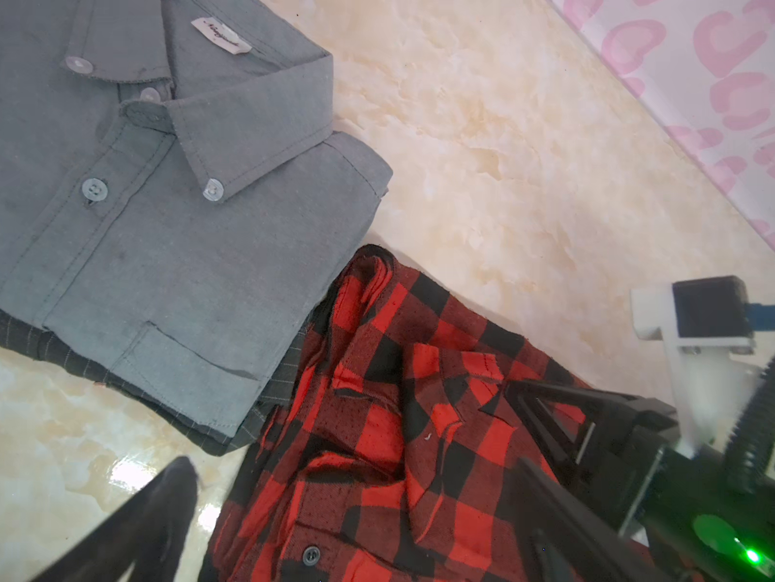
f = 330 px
Q1. Is the right half of the image free of the part of the dark pinstriped garment at (61, 348)?
A1. yes

Q2. Would pulling the dark pinstriped garment at (61, 348) to the right bring it closer to the centre of the photo?
A2. yes

